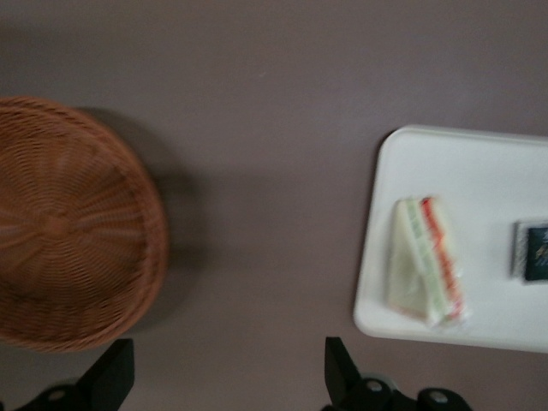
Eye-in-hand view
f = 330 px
How far off is the reddish-brown wicker basket @ (60, 223) from whoever took this picture, in cm? Write numbers in words.
Answer: forty centimetres
Depth to the sandwich @ (425, 260), please. Give it in cm. Write numbers in words.
Answer: forty-one centimetres
At what distance from the camera does the cream tray @ (479, 171) appear, in cm? Write numbers in words.
Answer: thirty-nine centimetres
Estimate how far from the lens the point at (161, 133) is. Give it in cm. Write numbers in words.
Answer: thirty-nine centimetres
